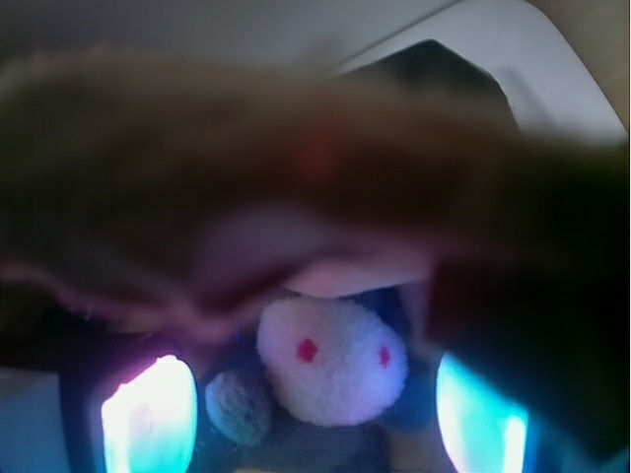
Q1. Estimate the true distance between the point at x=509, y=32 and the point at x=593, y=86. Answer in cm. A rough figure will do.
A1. 4

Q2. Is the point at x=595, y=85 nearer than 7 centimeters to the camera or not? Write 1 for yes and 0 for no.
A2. 0

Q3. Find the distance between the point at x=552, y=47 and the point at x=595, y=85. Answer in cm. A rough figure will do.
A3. 2

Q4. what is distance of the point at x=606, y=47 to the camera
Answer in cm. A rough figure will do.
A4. 10

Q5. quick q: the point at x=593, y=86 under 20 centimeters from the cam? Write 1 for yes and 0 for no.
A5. 1

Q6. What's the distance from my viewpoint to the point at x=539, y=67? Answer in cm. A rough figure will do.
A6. 11

